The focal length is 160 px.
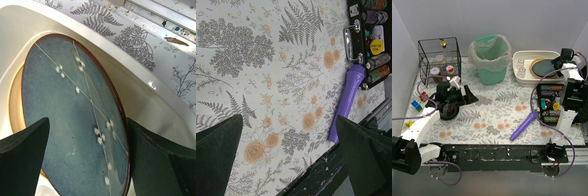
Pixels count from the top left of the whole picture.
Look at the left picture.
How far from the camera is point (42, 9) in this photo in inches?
5.50

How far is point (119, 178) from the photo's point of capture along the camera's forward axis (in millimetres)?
132

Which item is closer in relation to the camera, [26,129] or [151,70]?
[26,129]

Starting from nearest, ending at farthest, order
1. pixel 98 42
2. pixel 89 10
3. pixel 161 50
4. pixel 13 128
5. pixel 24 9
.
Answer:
pixel 98 42 → pixel 24 9 → pixel 161 50 → pixel 89 10 → pixel 13 128

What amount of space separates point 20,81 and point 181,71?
0.710 ft

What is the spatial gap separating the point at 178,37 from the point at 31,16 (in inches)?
6.61

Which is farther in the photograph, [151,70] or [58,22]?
[151,70]

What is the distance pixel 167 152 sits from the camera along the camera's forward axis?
0.071 metres

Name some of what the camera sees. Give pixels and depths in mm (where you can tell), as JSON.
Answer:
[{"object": "tan plate", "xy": [15, 102], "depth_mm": 247}, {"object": "blue speckled plate", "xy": [79, 122]}]

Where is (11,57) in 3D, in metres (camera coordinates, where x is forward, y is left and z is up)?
(0.226, 0.126, 0.059)

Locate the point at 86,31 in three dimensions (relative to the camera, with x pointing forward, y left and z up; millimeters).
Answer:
(128, 10, 53)

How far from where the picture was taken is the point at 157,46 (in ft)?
0.601

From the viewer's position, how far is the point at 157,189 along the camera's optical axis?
0.078 metres

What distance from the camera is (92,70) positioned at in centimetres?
13.0

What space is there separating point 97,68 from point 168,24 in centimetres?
12.9

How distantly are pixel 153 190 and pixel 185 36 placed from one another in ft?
0.575

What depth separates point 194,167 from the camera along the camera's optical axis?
5.1 centimetres

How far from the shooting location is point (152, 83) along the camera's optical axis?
11.6cm
